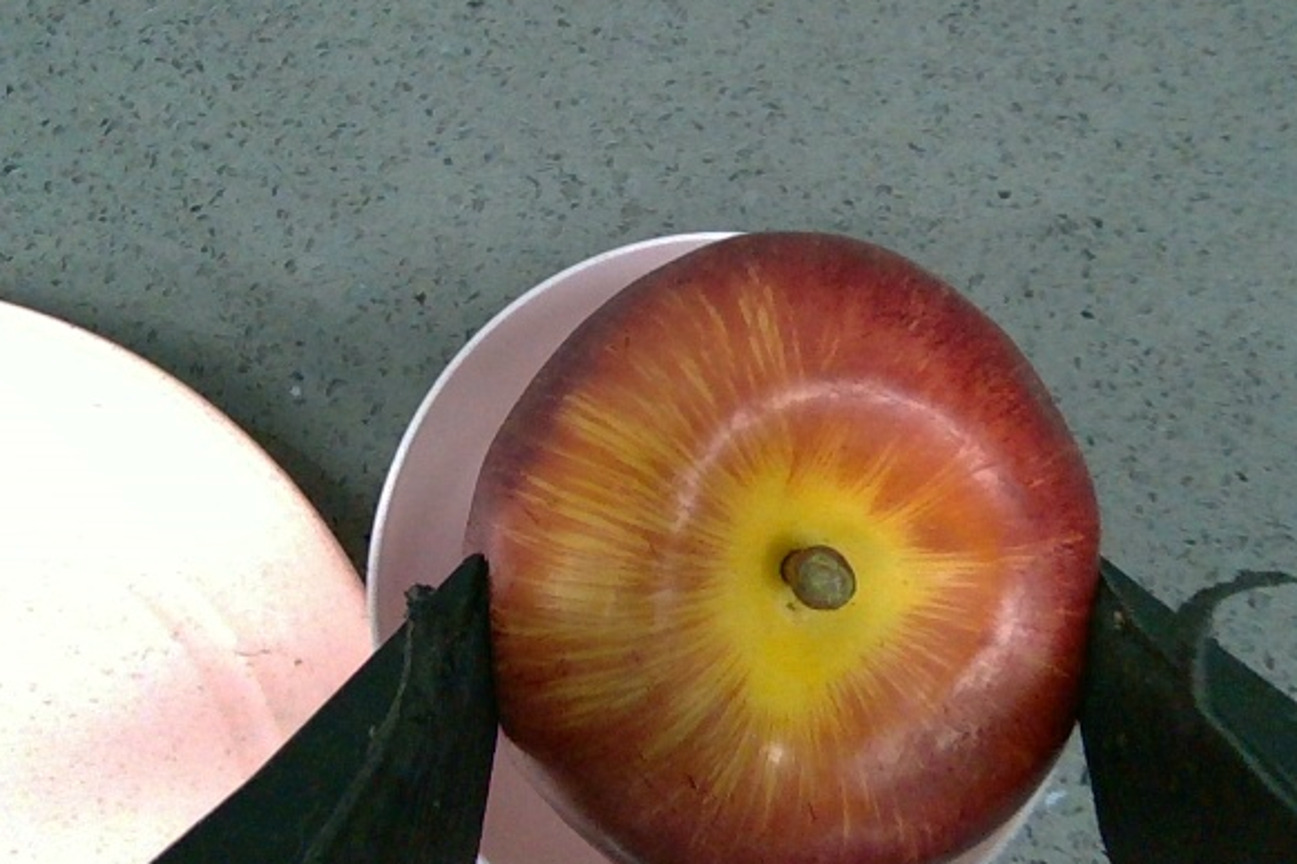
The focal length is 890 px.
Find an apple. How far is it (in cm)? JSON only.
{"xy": [786, 525], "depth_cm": 9.0}
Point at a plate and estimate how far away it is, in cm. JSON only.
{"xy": [175, 608], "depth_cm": 16.9}
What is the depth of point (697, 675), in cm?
8.6
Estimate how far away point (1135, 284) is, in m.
0.23
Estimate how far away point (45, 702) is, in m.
0.17
